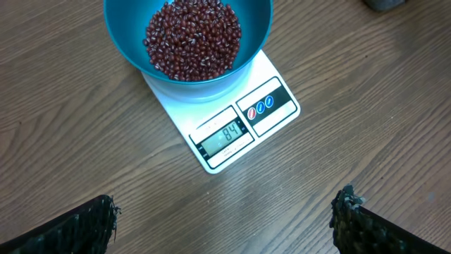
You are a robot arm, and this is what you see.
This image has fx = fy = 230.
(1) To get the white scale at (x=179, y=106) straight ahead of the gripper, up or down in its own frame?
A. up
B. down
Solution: B. down
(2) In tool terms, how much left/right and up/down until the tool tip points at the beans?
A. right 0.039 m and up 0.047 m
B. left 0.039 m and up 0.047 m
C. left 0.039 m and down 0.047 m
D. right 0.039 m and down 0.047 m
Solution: B. left 0.039 m and up 0.047 m
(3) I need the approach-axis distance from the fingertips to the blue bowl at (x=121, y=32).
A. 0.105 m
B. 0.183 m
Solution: B. 0.183 m
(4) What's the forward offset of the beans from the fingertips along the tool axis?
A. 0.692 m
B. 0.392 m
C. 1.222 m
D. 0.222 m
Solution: D. 0.222 m
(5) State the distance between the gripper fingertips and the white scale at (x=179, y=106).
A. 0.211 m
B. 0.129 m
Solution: A. 0.211 m
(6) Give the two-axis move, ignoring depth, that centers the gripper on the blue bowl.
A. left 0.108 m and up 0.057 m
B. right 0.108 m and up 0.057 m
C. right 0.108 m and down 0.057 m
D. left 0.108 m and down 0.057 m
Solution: A. left 0.108 m and up 0.057 m
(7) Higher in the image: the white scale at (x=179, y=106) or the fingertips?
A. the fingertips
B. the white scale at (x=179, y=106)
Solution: B. the white scale at (x=179, y=106)
